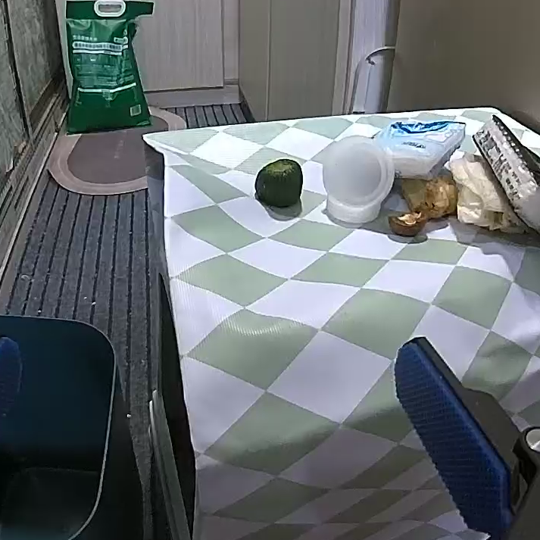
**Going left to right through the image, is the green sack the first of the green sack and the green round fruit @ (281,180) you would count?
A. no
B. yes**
B

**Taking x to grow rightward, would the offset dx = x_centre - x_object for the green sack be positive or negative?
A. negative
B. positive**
B

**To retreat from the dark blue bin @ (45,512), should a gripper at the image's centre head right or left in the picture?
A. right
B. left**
A

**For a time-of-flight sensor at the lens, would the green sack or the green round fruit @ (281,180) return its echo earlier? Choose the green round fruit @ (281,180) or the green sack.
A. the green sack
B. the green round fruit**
B

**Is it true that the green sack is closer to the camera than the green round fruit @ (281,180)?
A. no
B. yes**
A

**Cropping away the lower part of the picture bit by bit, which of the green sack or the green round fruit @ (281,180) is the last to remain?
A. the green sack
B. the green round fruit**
A

